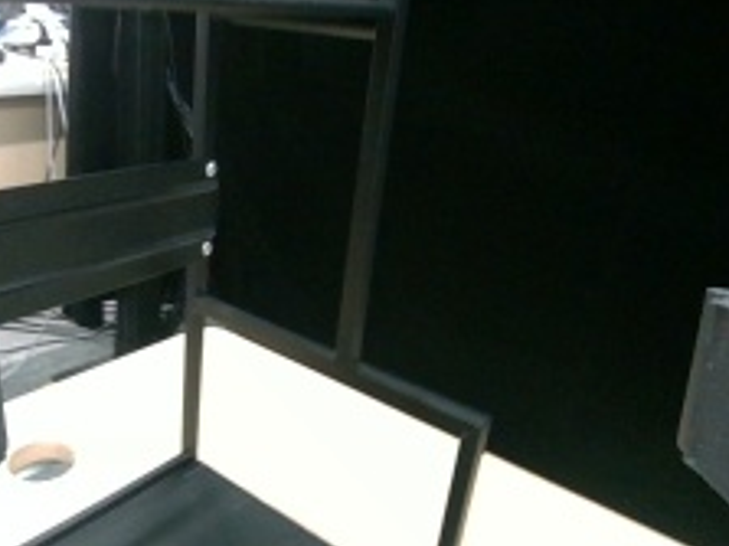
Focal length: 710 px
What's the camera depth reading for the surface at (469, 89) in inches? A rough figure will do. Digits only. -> 42
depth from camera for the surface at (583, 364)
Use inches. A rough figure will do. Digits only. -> 39
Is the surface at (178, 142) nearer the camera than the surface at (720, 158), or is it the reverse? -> surface at (720, 158)
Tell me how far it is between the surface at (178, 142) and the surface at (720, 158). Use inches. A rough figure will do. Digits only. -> 40
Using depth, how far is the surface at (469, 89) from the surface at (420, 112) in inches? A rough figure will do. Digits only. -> 3
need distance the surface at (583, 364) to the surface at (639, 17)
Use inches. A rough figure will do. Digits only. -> 18
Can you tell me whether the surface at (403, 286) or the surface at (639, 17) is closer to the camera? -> surface at (639, 17)
